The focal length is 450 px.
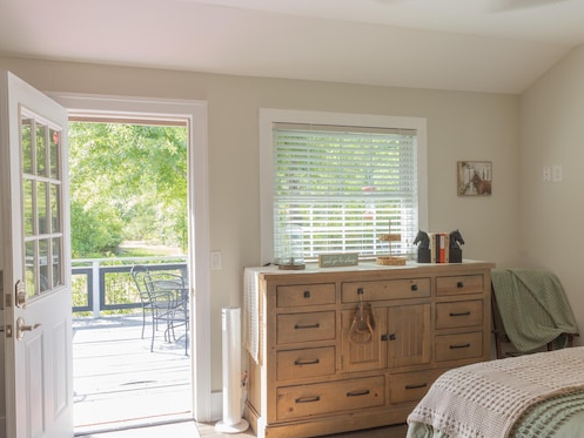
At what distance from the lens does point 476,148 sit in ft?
12.4

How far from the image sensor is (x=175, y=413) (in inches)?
125

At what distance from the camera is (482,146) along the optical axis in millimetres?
3801

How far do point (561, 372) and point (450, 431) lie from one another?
0.49 m

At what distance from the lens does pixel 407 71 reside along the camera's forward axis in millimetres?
3391

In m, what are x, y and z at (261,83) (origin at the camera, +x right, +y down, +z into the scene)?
(-0.22, -0.94, 3.19)

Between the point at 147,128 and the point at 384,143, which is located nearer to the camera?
the point at 384,143

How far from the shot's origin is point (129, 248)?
8509 mm

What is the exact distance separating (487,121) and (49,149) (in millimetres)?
3261

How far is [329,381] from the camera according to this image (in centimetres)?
282

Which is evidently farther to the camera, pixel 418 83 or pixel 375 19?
pixel 418 83

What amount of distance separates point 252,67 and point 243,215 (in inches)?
39.6

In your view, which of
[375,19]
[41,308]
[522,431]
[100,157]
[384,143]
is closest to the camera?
[522,431]

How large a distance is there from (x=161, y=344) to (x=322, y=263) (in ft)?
9.49

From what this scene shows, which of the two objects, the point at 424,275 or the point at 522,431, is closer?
the point at 522,431

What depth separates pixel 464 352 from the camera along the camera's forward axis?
124 inches

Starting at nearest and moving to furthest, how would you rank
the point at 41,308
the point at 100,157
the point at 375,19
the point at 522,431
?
the point at 522,431, the point at 41,308, the point at 375,19, the point at 100,157

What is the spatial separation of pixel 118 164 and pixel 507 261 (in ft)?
22.3

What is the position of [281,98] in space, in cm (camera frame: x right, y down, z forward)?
(-8, -86, 324)

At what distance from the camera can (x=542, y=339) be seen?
11.0ft

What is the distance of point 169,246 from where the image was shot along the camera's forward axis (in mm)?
8448

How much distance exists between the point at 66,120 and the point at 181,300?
2.84m

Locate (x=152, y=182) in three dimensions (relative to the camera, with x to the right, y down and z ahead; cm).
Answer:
(-264, -69, 845)
